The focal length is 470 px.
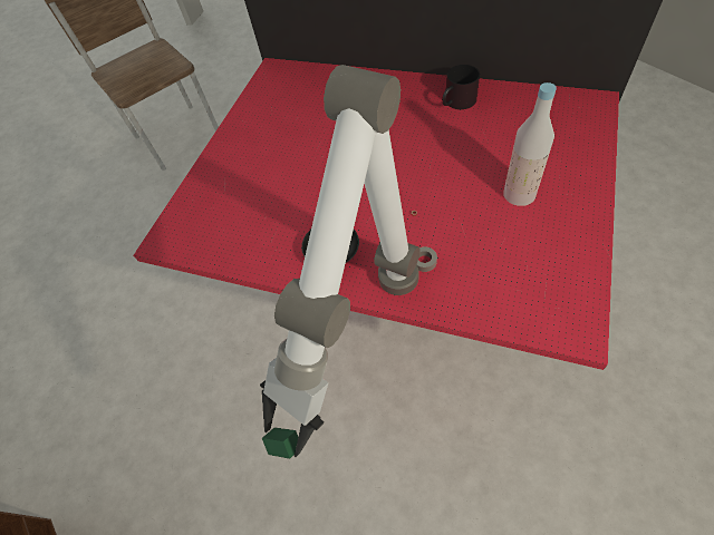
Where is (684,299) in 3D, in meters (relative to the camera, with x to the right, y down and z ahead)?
(1.352, 0.131, 1.951)

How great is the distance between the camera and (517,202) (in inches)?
44.27

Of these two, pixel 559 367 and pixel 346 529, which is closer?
pixel 346 529

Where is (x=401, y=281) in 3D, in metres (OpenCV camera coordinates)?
(0.094, 0.030, 1.012)

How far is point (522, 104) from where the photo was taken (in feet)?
4.345

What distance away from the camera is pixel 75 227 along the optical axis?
2544 mm

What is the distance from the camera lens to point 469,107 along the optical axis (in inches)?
52.63

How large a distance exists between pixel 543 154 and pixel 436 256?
0.310 metres

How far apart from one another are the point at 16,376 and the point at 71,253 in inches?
25.94

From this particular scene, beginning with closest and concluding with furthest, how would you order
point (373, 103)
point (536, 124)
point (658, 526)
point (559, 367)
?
point (373, 103)
point (536, 124)
point (658, 526)
point (559, 367)

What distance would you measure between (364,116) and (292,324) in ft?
0.879

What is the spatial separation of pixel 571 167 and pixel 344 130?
82.6 centimetres

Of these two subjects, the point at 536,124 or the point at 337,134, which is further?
the point at 536,124

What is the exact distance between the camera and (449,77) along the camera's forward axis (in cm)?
132.8

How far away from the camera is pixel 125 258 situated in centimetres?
239.2

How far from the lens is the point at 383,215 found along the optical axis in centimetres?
79.0

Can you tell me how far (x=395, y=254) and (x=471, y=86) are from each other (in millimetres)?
634

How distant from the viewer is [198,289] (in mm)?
2240

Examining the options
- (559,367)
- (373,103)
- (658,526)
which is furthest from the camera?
(559,367)

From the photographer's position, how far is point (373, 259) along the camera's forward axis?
1.093m

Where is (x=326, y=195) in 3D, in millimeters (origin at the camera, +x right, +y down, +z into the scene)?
(-38, -88, 579)

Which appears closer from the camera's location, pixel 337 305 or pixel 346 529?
pixel 337 305

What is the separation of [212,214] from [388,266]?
1.728 feet
